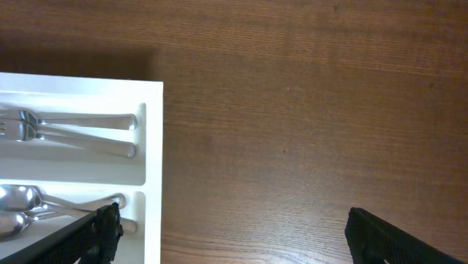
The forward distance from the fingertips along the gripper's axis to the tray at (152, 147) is 15.7 centimeters.
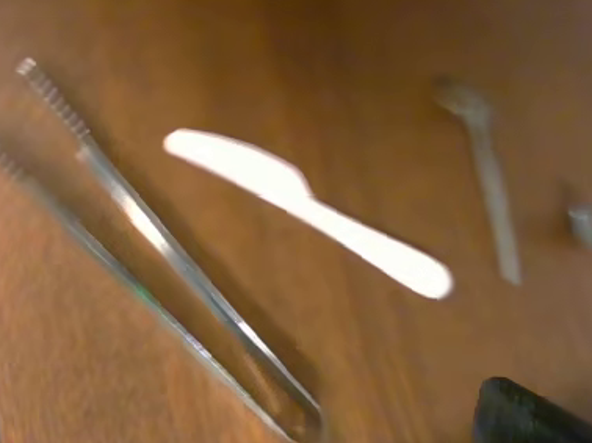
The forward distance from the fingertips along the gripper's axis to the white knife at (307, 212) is 18.5 centimeters.
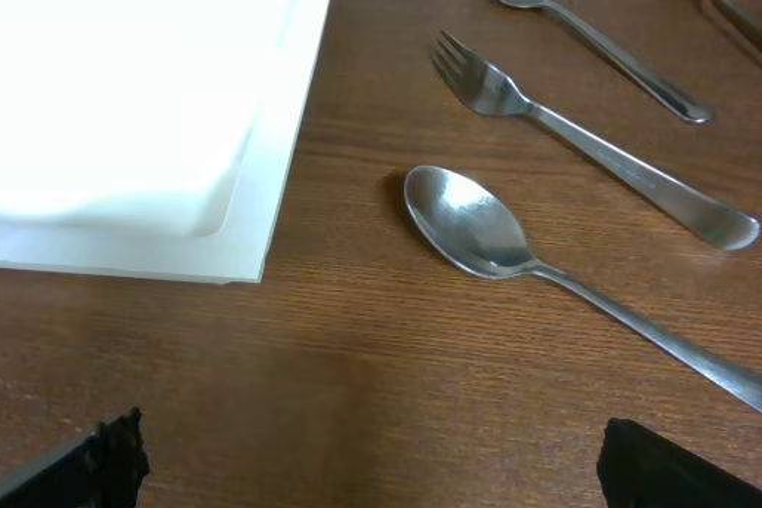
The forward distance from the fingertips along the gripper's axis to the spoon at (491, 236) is 13.2 centimeters.
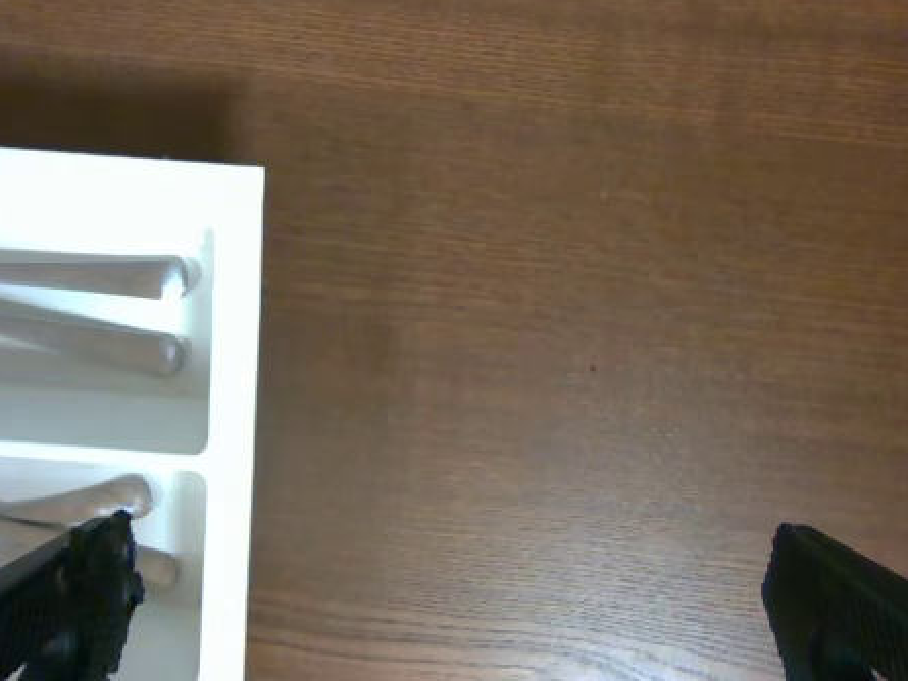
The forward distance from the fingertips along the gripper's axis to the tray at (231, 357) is 16.0 centimeters.
